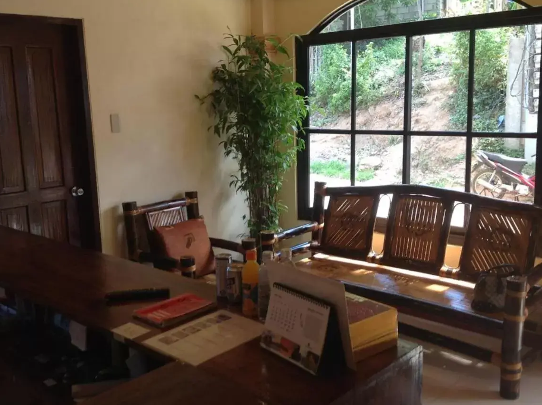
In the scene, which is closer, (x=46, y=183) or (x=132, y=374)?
(x=132, y=374)

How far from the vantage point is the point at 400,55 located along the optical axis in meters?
4.08

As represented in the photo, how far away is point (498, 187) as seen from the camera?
12.2ft

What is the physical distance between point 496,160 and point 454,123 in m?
0.37

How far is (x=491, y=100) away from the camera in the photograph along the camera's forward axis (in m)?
3.65

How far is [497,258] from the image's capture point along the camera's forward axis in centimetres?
328

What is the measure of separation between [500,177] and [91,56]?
279 cm

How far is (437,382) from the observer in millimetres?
3077

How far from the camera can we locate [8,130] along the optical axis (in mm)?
3430

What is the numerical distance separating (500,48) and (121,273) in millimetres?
2744

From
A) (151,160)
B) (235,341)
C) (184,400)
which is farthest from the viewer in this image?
(151,160)

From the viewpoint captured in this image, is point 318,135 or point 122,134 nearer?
point 122,134

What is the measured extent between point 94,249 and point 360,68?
237cm

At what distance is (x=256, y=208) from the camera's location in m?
4.50

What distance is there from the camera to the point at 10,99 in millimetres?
3422

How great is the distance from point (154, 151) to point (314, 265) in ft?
4.72

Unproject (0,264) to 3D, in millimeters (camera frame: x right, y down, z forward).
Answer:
(-1132, 258, 2341)

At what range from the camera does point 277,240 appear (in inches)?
150

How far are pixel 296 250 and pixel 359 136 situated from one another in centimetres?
108

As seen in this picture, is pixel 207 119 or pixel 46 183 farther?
pixel 207 119

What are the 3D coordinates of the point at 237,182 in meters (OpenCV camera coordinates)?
(-0.28, -0.17, 4.69)

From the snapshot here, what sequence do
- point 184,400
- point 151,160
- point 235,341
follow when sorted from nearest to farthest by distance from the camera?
point 184,400 < point 235,341 < point 151,160

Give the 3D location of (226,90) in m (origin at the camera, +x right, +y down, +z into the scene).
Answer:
(-0.34, -0.85, 4.31)
